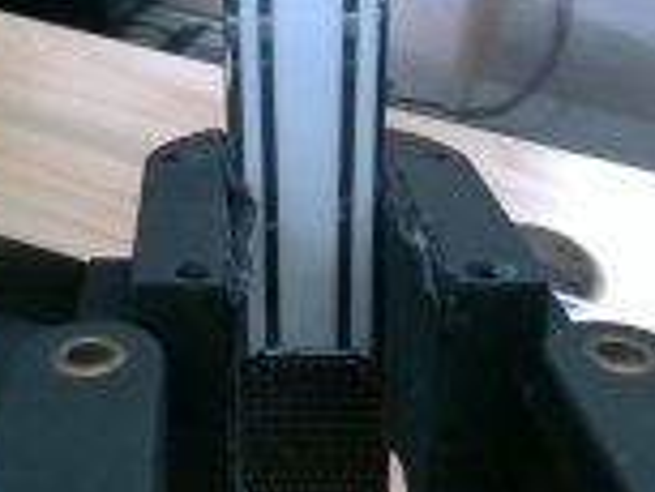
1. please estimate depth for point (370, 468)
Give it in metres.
Roughly 0.097 metres
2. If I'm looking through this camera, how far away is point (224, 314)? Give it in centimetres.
Roughly 7.6 centimetres
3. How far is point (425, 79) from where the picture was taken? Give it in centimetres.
Roughly 171.9 centimetres
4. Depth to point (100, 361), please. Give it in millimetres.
Roughly 71 millimetres
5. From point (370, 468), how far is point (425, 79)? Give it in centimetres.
Roughly 166.5 centimetres
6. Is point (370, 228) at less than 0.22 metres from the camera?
Yep
